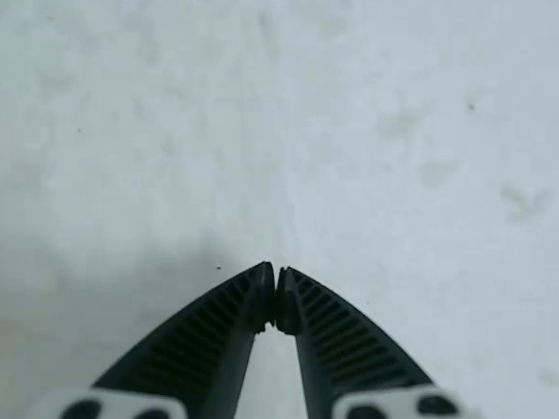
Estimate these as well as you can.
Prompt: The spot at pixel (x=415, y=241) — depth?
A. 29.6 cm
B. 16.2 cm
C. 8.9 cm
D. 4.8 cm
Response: B

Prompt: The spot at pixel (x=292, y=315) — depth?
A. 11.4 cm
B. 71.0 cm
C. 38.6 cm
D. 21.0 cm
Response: A

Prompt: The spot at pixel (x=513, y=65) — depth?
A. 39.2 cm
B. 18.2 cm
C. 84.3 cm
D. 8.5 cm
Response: B

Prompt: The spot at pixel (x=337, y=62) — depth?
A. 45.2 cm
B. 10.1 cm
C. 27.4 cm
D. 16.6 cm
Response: D

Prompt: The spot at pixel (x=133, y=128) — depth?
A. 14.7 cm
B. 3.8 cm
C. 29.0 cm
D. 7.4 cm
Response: A

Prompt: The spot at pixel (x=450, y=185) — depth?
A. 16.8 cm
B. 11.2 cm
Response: A

